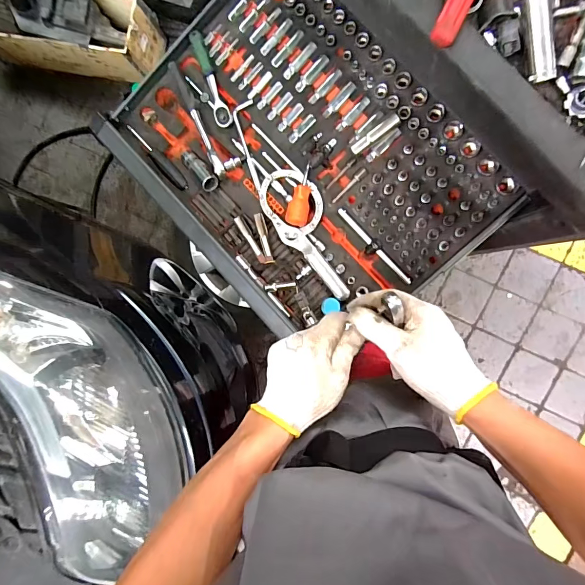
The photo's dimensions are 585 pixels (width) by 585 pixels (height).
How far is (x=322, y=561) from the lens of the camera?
258 mm

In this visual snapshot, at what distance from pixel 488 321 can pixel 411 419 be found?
101.6 cm

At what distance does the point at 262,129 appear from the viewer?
60.2cm

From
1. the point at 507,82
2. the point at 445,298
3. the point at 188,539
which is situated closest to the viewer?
the point at 188,539

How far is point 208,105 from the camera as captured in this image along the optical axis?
0.613 metres

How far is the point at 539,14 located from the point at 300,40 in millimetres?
336

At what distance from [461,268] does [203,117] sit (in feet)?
3.397

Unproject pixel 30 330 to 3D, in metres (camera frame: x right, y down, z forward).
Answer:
(-0.392, 0.057, 0.569)

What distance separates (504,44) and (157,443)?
0.671m

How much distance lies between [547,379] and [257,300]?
1182 millimetres

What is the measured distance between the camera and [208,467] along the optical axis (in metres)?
0.381

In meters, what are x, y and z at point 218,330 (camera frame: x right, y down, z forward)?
(-0.171, 0.087, 0.877)

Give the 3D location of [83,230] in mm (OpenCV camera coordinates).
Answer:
(-595, -175, 1079)

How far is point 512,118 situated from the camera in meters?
0.382

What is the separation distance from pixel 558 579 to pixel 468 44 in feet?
1.459

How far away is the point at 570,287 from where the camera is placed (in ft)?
4.105

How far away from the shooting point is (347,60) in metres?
0.566

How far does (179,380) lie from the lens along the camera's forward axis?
63.9 cm

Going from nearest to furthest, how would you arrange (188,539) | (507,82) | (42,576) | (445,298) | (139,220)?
(188,539) < (507,82) < (42,576) < (445,298) < (139,220)

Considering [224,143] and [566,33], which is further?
[224,143]

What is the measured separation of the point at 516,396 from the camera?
50.91 inches

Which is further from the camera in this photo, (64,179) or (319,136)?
(64,179)

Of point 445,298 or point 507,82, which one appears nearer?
point 507,82
